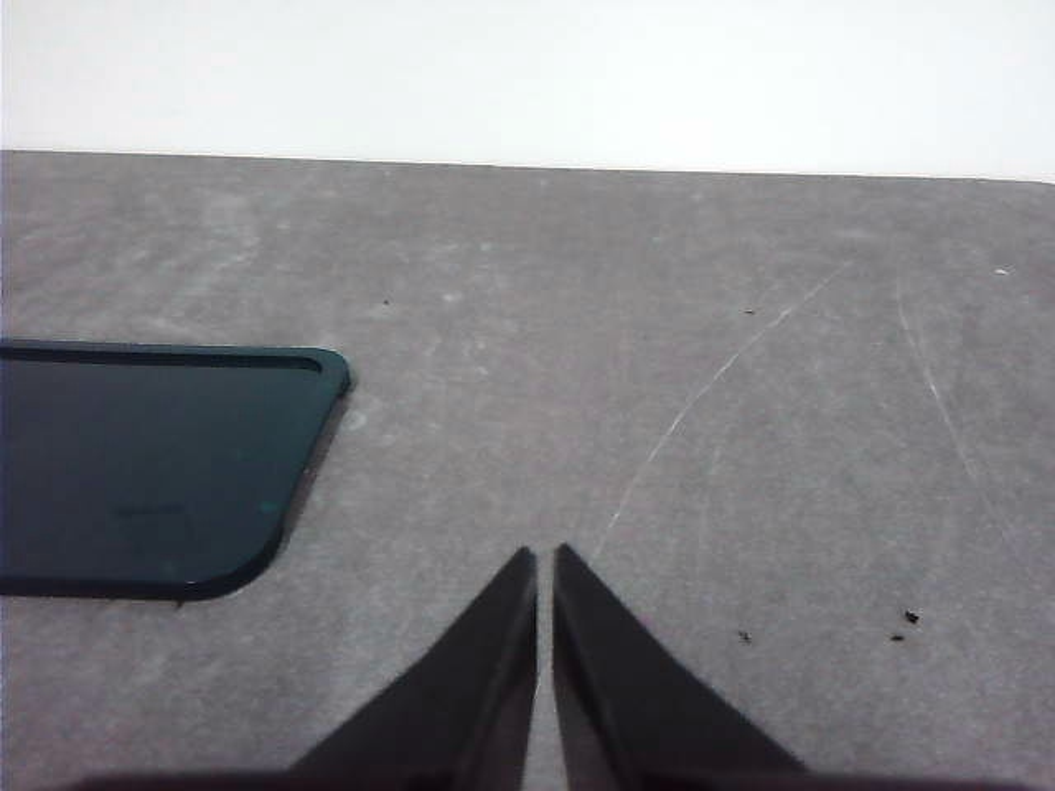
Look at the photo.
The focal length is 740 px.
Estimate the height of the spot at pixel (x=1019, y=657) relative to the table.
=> 0.000 m
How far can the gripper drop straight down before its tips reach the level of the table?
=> 0.116 m
